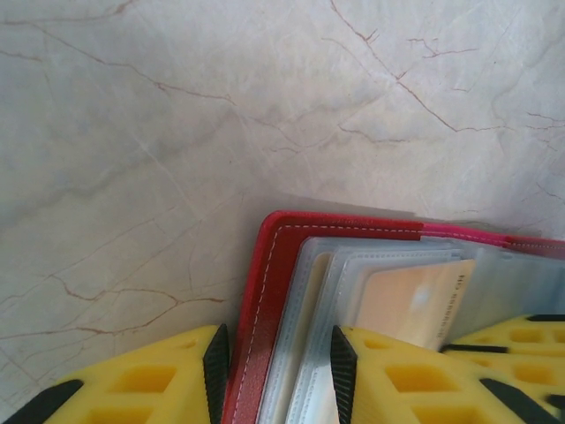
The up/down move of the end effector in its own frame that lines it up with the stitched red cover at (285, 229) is 3 cm up.
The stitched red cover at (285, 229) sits 3 cm from the gripper's fingertips.
